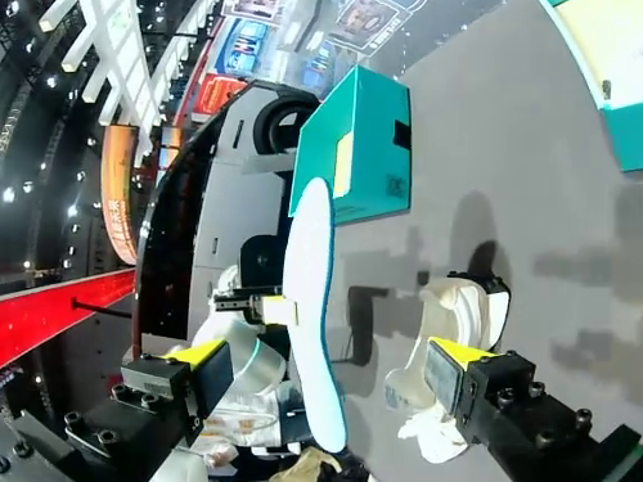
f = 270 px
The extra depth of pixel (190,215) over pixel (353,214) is one hundred eighty-four centimetres.
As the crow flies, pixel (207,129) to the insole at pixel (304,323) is two hundred eighty-four centimetres.
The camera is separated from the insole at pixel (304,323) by twenty-two centimetres.
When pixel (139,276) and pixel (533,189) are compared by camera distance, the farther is pixel (139,276).
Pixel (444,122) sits forty-four centimetres from the camera.
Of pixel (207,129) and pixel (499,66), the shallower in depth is pixel (499,66).
